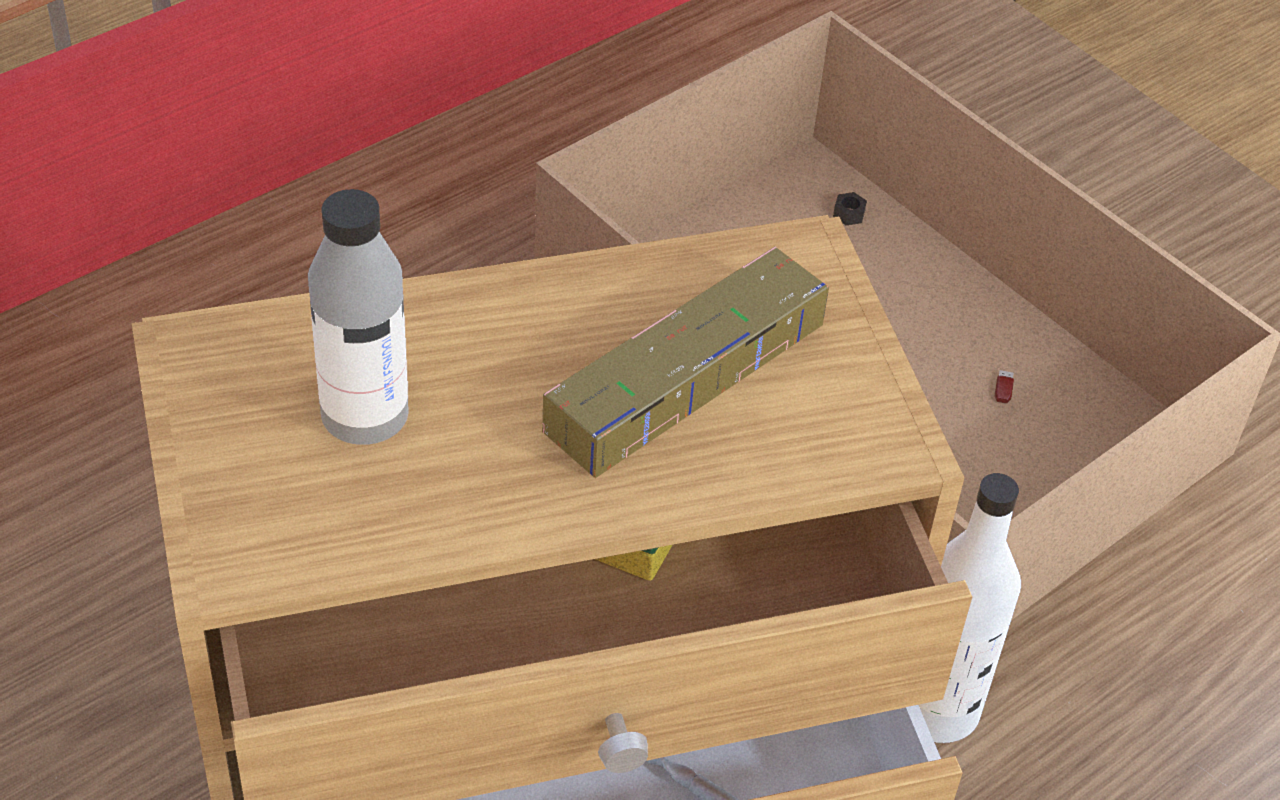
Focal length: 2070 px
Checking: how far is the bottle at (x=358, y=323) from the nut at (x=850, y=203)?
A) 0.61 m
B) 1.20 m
B)
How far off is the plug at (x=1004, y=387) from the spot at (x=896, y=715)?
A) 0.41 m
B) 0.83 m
B)
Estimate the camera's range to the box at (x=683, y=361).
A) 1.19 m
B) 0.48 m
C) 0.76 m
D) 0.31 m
A)
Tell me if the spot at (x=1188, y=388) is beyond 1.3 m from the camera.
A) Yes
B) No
A)
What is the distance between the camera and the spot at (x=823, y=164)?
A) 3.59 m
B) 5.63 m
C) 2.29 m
C)
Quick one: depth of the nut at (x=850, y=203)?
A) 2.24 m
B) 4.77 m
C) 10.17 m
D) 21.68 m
A)
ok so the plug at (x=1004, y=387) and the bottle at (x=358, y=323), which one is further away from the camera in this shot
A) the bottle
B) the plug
B)
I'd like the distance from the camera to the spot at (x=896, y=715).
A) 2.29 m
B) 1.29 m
B)
